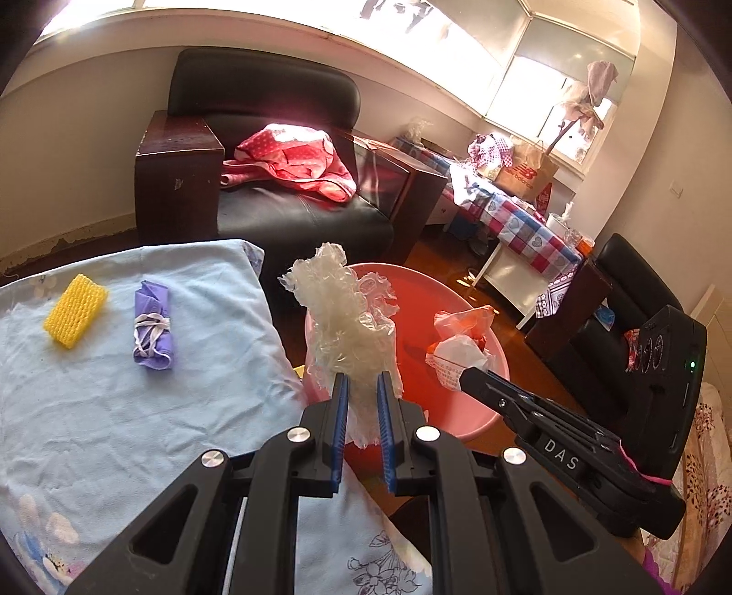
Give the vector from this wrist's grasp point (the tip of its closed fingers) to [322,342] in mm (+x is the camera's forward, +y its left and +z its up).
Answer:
(3, 19, 20)

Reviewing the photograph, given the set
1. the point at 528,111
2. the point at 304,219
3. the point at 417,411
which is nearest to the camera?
the point at 417,411

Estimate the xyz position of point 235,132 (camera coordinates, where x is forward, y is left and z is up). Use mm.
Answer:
(726, 425, 591)

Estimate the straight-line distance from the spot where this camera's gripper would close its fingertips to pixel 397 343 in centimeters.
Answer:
29.0

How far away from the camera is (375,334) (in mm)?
130

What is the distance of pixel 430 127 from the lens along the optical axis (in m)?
1.600

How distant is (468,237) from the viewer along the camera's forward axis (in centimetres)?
199.8

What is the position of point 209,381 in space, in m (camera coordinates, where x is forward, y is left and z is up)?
(0.204, 0.127, -0.059)

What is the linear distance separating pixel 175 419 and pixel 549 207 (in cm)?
223.7

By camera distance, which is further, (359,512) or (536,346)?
(536,346)

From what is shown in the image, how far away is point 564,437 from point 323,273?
0.133 meters

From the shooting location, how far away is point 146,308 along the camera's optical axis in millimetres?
195

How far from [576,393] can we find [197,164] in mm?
1698

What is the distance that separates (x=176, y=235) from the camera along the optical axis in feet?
1.543

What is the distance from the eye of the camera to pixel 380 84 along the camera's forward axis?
114.7 cm

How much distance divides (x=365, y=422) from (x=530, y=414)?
8.5cm

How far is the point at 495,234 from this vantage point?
1298 millimetres

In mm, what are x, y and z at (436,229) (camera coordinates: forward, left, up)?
(1963, -530, 599)

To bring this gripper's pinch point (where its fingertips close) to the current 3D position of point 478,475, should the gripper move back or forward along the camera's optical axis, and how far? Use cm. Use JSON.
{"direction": "back", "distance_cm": 6.7}

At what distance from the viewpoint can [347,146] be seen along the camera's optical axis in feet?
3.070

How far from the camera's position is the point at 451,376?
0.198 metres

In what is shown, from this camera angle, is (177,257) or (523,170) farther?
(523,170)

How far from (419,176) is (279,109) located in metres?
0.588

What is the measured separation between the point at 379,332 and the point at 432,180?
83.2cm

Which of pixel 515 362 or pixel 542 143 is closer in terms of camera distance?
pixel 515 362

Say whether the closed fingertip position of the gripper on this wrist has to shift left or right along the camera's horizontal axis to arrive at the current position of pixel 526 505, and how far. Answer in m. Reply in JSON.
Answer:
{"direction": "right", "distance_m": 0.038}

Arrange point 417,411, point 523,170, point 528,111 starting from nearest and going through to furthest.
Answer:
point 417,411 → point 523,170 → point 528,111
